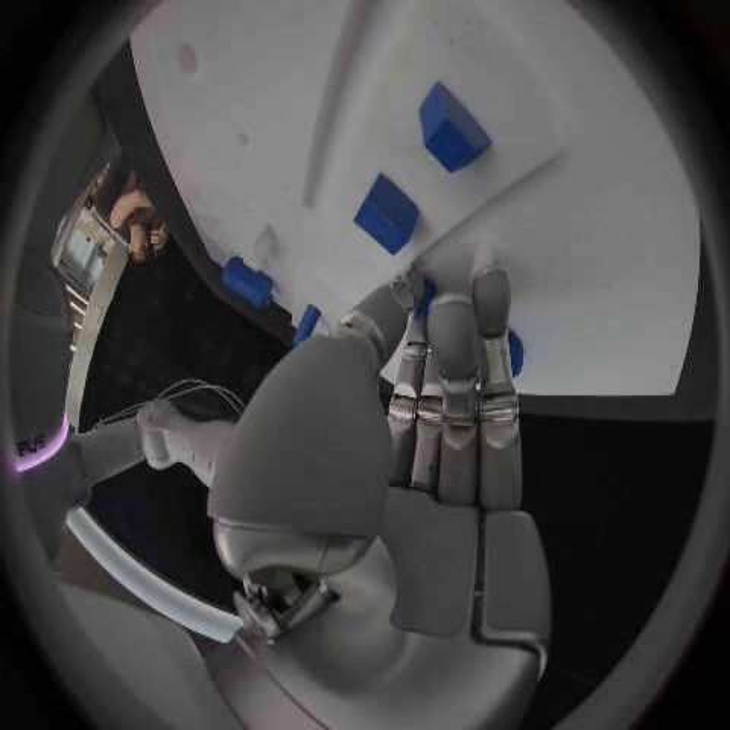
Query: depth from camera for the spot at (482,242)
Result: 7.5 cm
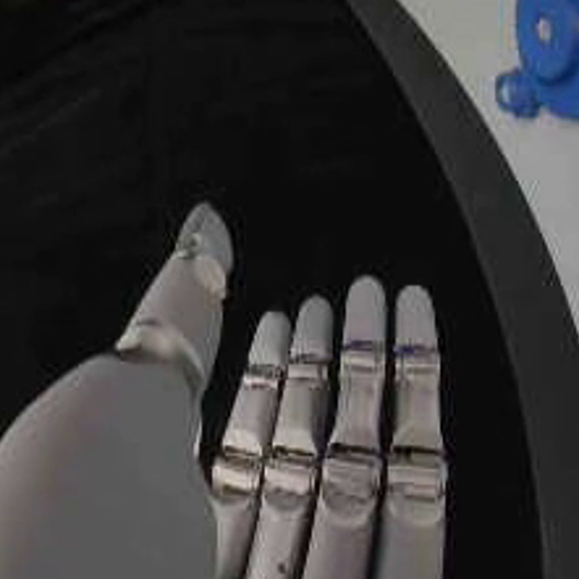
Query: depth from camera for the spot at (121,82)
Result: 101.1 cm
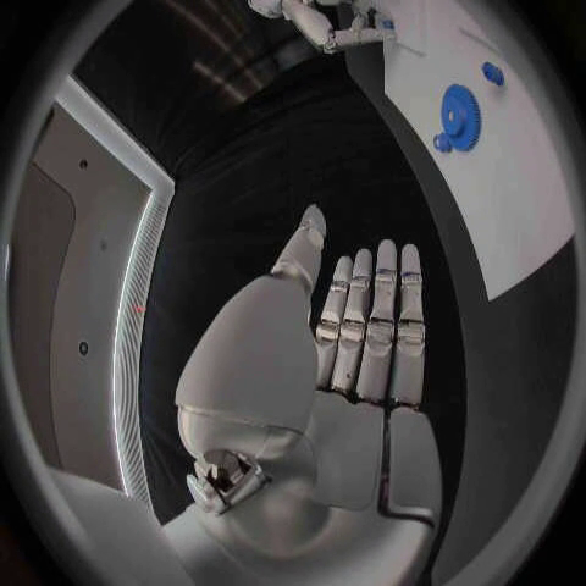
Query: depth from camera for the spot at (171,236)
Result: 120.7 cm
